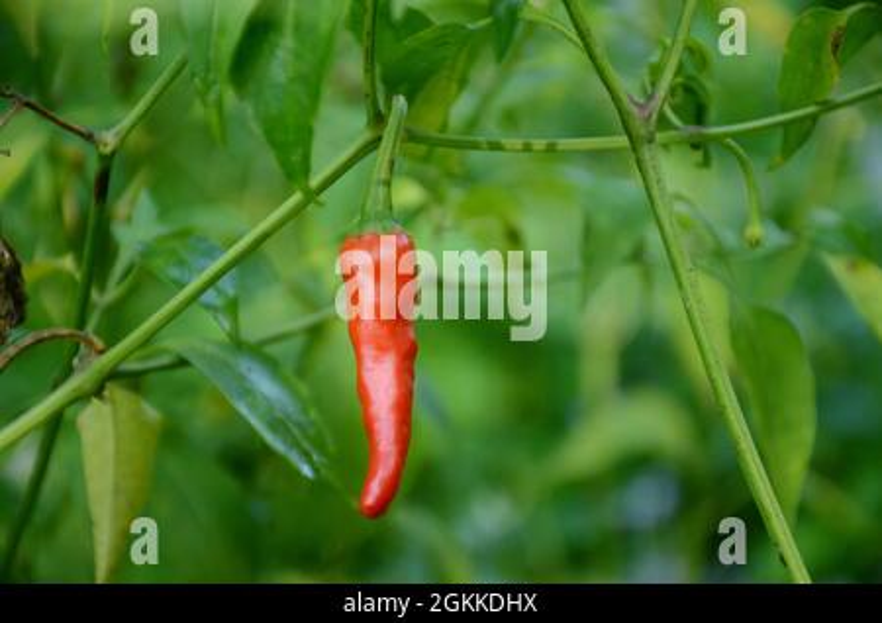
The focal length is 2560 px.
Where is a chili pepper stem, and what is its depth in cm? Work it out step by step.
Pixel: (385, 171)
Edges: (371, 230), (400, 96)
Size in the image = √((400 − 371)² + (230 − 96)²) = 137 px
Actual size ≈ 2.6 cm
Depth = focal length × actual size ÷ size in the image = 2560 × 2.6 ÷ 137 = 48.6 cm
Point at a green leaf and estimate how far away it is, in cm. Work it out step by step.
Pixel: (777, 396)
Edges: (761, 308), (794, 518)
Size in the image = √((794 − 761)² + (518 − 308)²) = 213 px
Actual size ≈ 4.7 cm
Depth = focal length × actual size ÷ size in the image = 2560 × 4.7 ÷ 213 = 56.5 cm
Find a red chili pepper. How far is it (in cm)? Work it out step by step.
Pixel: (383, 359)
Edges: (379, 234), (385, 510)
Size in the image = √((385 − 379)² + (510 − 234)²) = 276 px
Actual size ≈ 5.3 cm
Depth = focal length × actual size ÷ size in the image = 2560 × 5.3 ÷ 276 = 49.2 cm
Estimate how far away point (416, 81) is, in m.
0.518
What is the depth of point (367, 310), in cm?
49.4
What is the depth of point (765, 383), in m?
0.568
